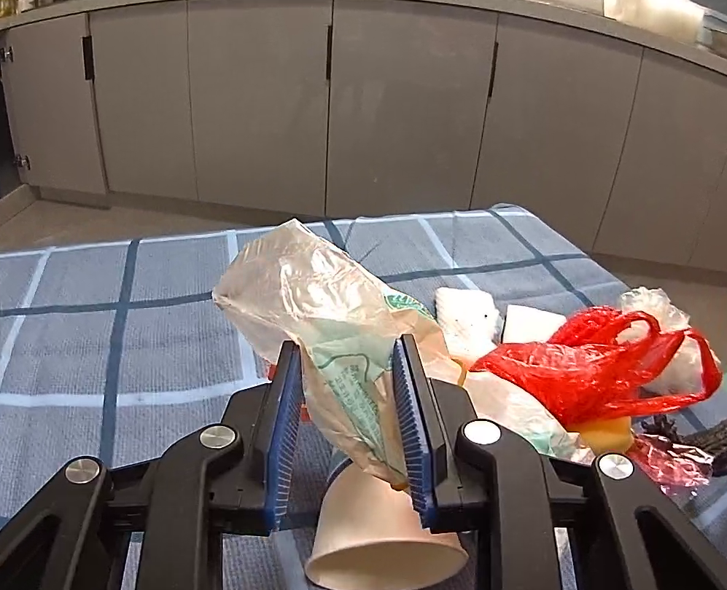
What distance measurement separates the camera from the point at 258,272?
0.469ft

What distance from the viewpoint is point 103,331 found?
330mm

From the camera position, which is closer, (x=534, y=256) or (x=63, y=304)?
(x=63, y=304)

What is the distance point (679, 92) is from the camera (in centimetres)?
95.2

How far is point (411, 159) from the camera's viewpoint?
3.984ft

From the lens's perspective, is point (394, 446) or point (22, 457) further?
point (22, 457)

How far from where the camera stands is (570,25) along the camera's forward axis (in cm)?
91.5

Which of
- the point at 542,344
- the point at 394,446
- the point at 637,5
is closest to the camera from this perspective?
the point at 394,446

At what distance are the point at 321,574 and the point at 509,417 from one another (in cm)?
12.8

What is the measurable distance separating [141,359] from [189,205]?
123.7 centimetres

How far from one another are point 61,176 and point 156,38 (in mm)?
712

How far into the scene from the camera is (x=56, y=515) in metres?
0.052

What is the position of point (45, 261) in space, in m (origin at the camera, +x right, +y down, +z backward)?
(-0.337, -0.026, -0.393)

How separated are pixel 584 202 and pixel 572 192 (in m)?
0.052

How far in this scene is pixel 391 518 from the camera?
0.583 feet

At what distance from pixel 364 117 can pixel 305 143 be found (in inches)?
7.50

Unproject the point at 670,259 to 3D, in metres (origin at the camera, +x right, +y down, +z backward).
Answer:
(1.049, -0.086, -1.278)

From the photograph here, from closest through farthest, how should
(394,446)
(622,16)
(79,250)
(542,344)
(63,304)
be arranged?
1. (394,446)
2. (542,344)
3. (63,304)
4. (79,250)
5. (622,16)

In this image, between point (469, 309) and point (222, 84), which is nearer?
point (469, 309)

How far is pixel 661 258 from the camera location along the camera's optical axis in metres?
1.281

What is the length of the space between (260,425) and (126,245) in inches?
16.54

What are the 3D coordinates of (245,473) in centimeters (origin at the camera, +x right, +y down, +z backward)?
(-2.0, 3.2, -7.3)

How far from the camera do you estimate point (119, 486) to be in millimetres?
68
